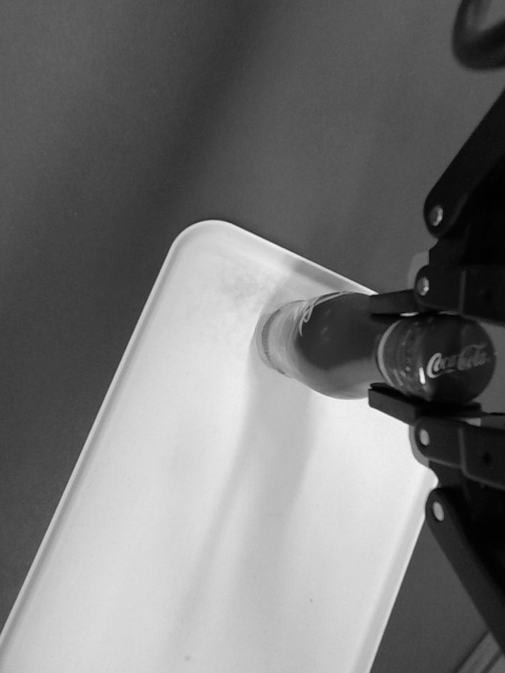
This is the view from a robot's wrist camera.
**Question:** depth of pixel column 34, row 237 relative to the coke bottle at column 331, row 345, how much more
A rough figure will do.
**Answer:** 5 inches

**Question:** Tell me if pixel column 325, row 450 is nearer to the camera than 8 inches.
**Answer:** nope

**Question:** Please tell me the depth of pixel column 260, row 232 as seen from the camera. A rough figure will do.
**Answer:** 12 inches

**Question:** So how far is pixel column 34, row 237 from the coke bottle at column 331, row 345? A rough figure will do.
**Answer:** 9 inches

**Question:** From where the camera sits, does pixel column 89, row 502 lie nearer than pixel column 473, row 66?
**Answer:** yep

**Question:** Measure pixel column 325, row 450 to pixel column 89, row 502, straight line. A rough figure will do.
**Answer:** 7 inches

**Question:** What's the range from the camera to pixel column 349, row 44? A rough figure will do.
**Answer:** 13 inches

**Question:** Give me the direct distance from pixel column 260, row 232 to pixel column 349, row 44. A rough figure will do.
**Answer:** 7 inches

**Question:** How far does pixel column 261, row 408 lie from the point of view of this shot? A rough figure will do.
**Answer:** 12 inches

